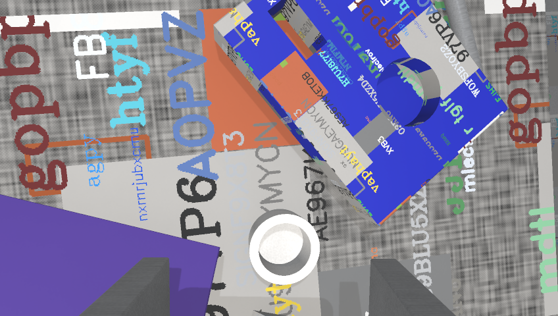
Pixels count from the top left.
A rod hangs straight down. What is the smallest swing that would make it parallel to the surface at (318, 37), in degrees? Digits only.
0
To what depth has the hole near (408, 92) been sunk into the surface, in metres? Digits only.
0.014
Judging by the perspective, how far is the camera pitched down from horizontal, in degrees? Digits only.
81
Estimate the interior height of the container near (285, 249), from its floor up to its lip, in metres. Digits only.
0.014
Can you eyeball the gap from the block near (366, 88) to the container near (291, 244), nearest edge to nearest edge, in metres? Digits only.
0.021
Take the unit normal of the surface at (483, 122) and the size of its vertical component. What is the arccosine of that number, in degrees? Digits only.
0
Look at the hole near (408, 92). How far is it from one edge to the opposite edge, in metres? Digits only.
0.029
